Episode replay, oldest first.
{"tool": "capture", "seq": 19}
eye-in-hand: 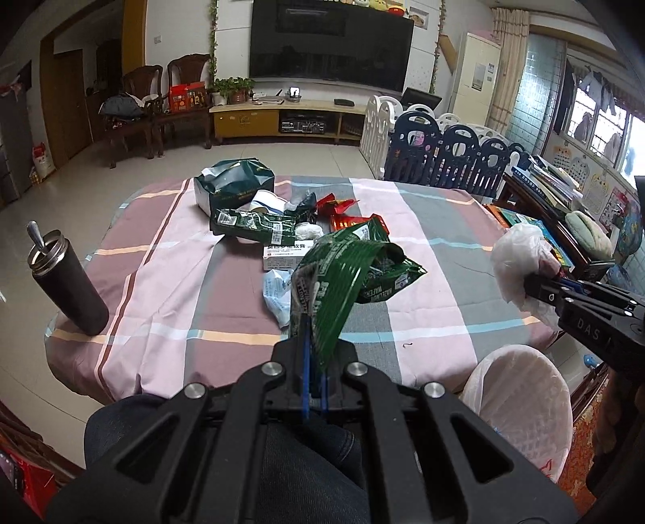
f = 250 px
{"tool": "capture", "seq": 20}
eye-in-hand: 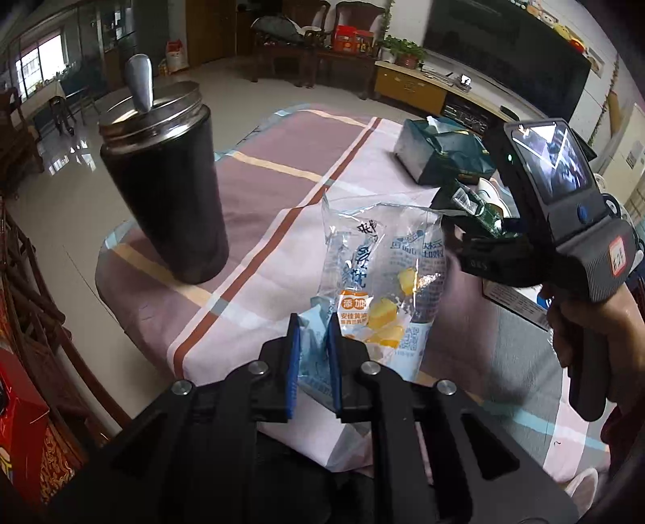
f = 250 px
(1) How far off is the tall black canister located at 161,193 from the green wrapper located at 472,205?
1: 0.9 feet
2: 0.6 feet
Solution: 1
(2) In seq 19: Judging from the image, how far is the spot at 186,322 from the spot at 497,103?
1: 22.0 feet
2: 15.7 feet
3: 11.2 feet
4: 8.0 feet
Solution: 3
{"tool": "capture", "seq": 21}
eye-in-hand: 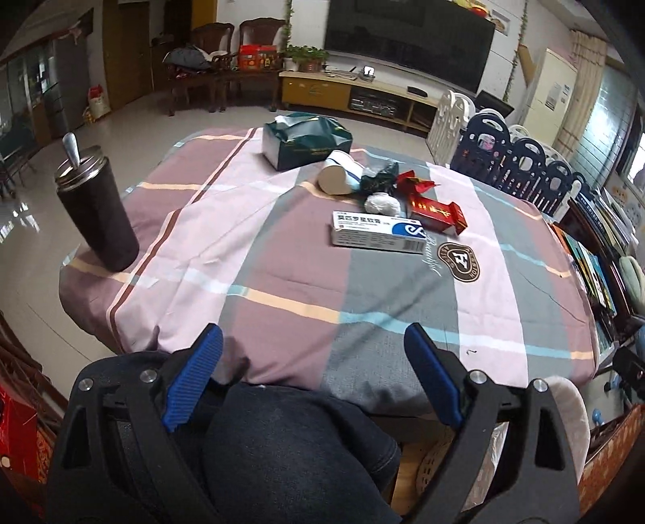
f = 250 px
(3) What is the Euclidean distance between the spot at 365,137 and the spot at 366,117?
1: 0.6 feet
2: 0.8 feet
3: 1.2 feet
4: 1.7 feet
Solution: 4
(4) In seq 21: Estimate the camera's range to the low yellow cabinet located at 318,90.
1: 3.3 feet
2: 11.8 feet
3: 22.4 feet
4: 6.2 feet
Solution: 4
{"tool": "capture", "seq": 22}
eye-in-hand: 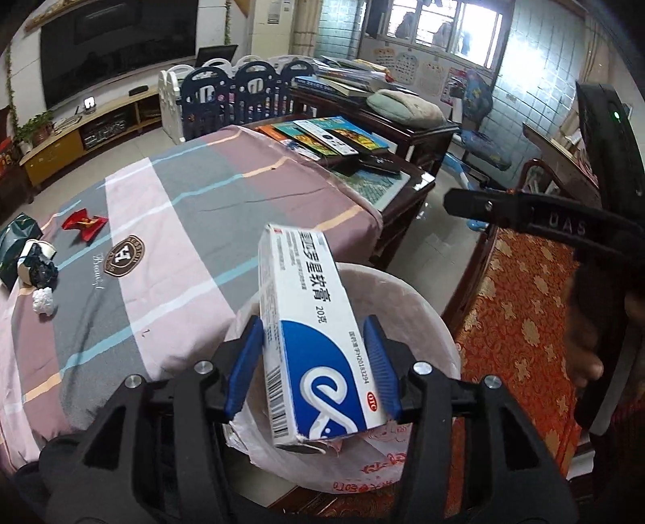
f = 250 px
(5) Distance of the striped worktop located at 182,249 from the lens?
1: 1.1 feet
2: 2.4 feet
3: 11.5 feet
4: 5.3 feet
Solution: 1
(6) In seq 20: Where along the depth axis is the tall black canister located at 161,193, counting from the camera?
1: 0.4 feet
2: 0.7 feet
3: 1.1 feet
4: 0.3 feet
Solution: 1
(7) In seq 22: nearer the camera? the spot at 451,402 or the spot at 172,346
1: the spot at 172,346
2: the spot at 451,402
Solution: 2
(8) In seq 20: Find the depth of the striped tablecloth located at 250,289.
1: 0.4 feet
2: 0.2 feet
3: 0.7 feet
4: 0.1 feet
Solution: 3
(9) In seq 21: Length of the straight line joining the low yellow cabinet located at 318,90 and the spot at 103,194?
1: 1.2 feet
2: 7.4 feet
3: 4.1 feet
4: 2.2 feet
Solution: 2
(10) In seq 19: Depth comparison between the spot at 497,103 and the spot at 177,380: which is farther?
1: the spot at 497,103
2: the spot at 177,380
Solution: 1
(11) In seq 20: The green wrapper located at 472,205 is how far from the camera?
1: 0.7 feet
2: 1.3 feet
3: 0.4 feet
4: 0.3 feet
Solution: 1
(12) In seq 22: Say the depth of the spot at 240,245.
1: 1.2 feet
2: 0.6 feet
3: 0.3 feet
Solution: 1
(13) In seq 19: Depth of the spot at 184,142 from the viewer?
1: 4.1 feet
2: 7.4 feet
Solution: 2
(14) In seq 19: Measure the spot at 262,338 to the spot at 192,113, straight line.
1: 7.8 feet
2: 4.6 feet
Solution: 1
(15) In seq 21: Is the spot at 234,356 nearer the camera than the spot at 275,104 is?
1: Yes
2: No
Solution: 1
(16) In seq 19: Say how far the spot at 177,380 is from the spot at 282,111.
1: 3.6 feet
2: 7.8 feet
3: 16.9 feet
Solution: 2
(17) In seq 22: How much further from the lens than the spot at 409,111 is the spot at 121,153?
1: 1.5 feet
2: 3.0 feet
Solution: 2
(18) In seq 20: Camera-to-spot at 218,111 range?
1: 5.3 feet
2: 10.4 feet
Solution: 1
